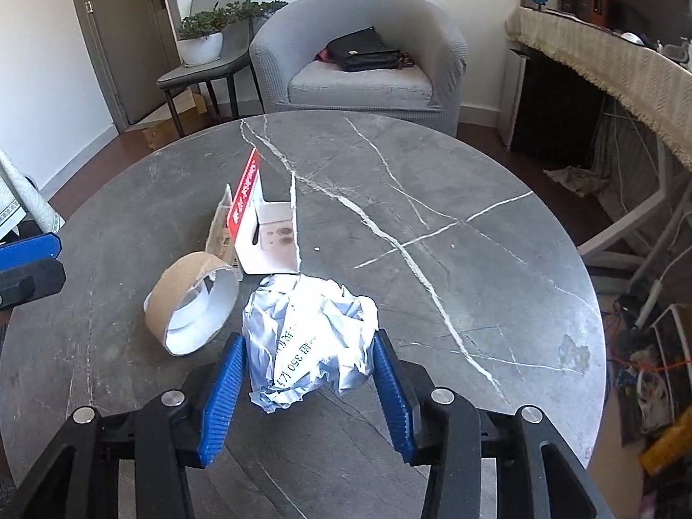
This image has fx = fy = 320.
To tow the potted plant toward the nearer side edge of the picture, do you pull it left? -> Yes.
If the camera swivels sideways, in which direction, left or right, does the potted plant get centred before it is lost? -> Left.
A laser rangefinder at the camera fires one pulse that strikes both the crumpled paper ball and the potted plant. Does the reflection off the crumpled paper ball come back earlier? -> Yes.
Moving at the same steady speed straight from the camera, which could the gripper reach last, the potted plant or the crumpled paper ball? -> The potted plant.
